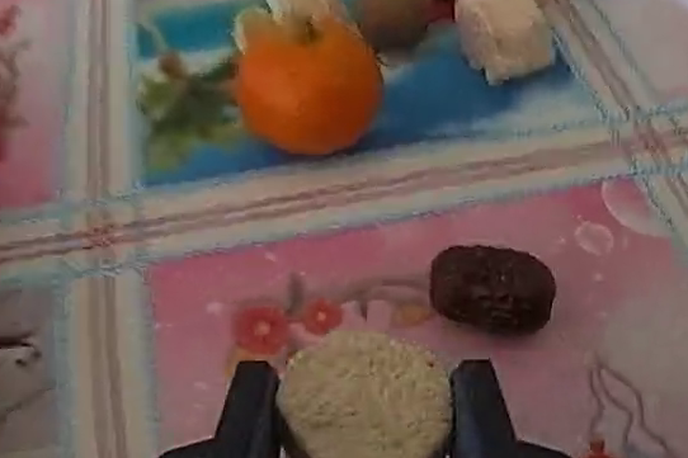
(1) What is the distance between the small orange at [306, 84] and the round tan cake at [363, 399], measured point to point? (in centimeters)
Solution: Just about 8.7 cm.
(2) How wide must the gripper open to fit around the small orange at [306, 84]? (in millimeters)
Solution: It's about 35 mm across.
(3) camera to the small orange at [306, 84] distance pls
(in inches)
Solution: Looks like 7.0 in.
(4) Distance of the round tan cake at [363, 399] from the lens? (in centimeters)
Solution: Approximately 11.1 cm.
